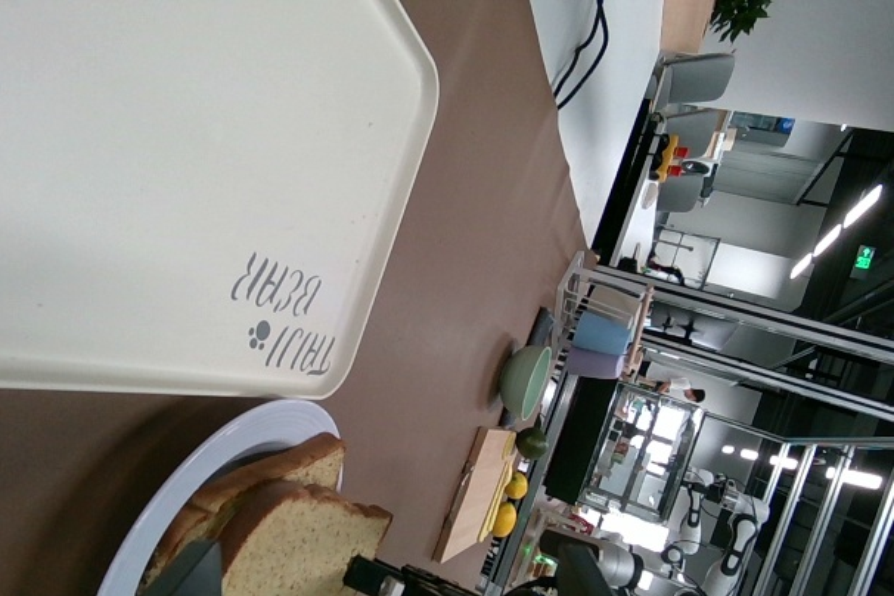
Is the tool center point of the end effector to the left of the tray at (180, 176)? (yes/no) Answer: No
Gripper needs clearance from the plate at (276, 427). Right or left? Answer: Right
Assuming the tray at (180, 176) stays put, should the plate at (276, 427) be carried down or up in the picture to reach it? Answer: Up
